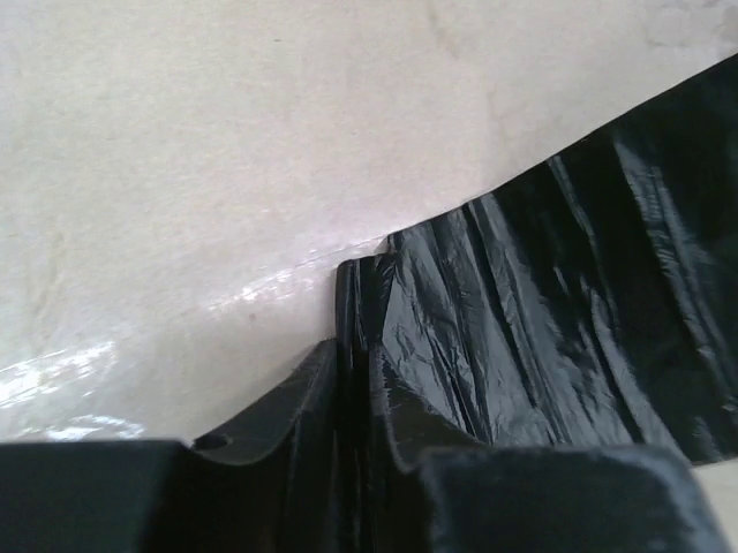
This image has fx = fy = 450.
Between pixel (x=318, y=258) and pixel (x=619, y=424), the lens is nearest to pixel (x=318, y=258).
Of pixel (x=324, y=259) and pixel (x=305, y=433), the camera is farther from pixel (x=324, y=259).
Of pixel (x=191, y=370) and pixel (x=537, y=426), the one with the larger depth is pixel (x=537, y=426).
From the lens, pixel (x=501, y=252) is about 15.8 centimetres away.
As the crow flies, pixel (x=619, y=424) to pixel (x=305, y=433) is 13.3 centimetres.
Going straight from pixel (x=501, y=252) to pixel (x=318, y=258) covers 6.4 centimetres.
